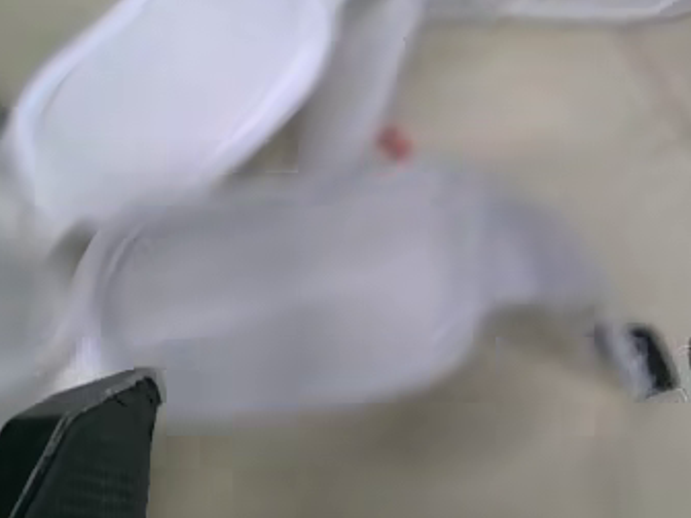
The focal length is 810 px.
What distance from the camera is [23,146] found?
0.180m

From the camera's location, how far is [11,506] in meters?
0.066

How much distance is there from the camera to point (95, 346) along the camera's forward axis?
140 millimetres

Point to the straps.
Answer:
(264, 243)

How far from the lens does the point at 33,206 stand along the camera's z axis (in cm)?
18.1
